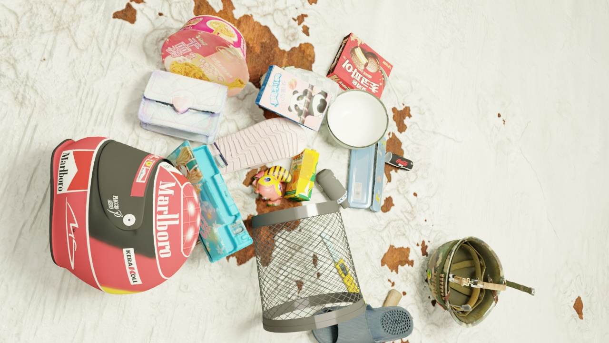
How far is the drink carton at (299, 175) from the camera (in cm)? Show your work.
Edges: (308, 148), (296, 201)
True span parallel to the image plane ≈ 12.7 cm
Span in pixels = √((308 − 296)² + (201 − 148)²) = 54 px
Focal length ≈ 440 px
Depth = focal length × true span / span in pixels = 440 × 12.7 / 54 = 103.5 cm
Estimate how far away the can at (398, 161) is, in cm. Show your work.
Edges: (385, 156), (412, 167)
True span parallel to the image plane ≈ 8.1 cm
Span in pixels = √((412 − 385)² + (167 − 156)²) = 29 px
Depth = focal length × true span / span in pixels = 440 × 8.1 / 29 = 122.9 cm
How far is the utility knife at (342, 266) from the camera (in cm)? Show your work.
Edges: (322, 231), (356, 293)
True span parallel to the image plane ≈ 17.2 cm
Span in pixels = √((356 − 322)² + (293 − 231)²) = 71 px
Depth = focal length × true span / span in pixels = 440 × 17.2 / 71 = 106.6 cm
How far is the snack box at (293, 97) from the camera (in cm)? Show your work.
Edges: (261, 83), (326, 112)
True span parallel to the image plane ≈ 15.2 cm
Span in pixels = √((326 − 261)² + (112 − 83)²) = 71 px
Depth = focal length × true span / span in pixels = 440 × 15.2 / 71 = 94.2 cm
